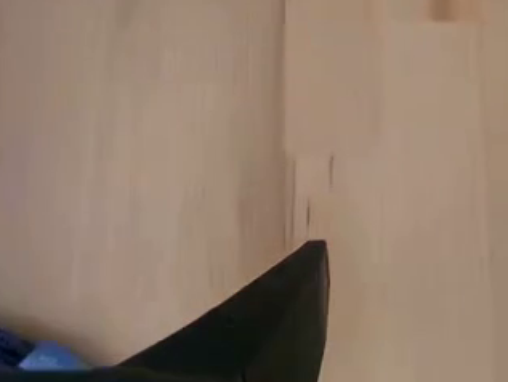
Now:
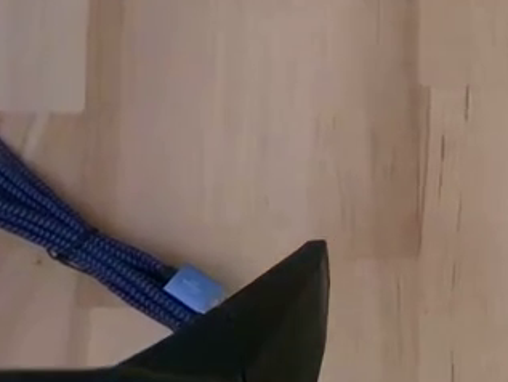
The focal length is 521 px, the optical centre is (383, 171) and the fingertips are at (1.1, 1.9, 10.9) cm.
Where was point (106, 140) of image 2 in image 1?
out of view
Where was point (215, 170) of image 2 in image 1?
[81, 245]
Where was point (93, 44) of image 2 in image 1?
out of view
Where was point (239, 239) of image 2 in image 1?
[105, 314]
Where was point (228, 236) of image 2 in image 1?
[93, 311]
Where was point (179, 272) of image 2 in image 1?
[36, 350]
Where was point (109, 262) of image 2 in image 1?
out of view
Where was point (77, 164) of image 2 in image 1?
out of view
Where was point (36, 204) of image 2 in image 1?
out of view
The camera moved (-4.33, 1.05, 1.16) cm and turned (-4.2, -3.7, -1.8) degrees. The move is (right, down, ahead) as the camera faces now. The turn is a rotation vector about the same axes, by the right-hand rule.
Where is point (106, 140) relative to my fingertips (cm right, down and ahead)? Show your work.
In image 1: out of view, so can't triangulate
Depth by eye ≈ 21.2 cm
Right of the camera = (x - centre x) · depth / focal length = (106 - 383) · 21.2 / 521 = -11.3 cm
Down from the camera = (y - centre y) · depth / focal length = (140 - 171) · 21.2 / 521 = -1.3 cm
Offset = (right, down, depth) - fingertips = (-11.3, -1.3, 21.2) - (1.1, 1.9, 10.9) = (-12.4, -3.2, 10.3) cm
Would closing now pinch that exact spot? no
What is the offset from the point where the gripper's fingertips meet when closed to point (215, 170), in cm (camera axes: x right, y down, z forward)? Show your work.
In image 1: (81, 245)
Lens distortion: small
With the camera's turn undone = (81, 245) rotated by (4.2, 3.7, 1.8) degrees = (125, 196)
Parallax in x = 125 - 215 = -90 px
Pixels from centre = 125 - 383 = -258 px
Depth = (focal length · move right - pixels from centre · move ahead) / parallax = (521 · (-4.33) - (-258) · 1.16) / (-90) = (-2255.93 - (-299.28)) / (-90) = -1956.65 / (-90) = 21.7 cm
Right of the camera = (x - centre x) · depth / focal length = (215 - 383) · 21.7 / 521 = -7.0 cm
Down from the camera = (y - centre y) · depth / focal length = (170 - 171) · 21.7 / 521 = 0.0 cm
Offset = (right, down, depth) - fingertips = (-7.0, 0.0, 21.7) - (1.1, 1.9, 10.9) = (-8.1, -1.9, 10.8) cm
Would closing now pinch that exact spot? no
